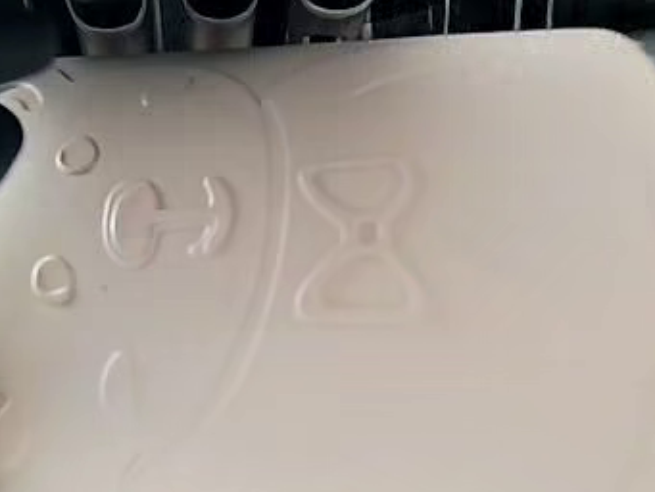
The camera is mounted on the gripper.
camera proximity the spot at pixel (475, 366) vs the spot at pixel (365, 14) = The spot at pixel (475, 366).
the spot at pixel (177, 70) camera distance = 9cm.
the spot at pixel (356, 141) distance from the spot at pixel (177, 70) = 3cm.
the spot at pixel (367, 464) distance from viewpoint = 8cm.
the spot at pixel (365, 14)–the spot at pixel (206, 316) distance = 8cm.
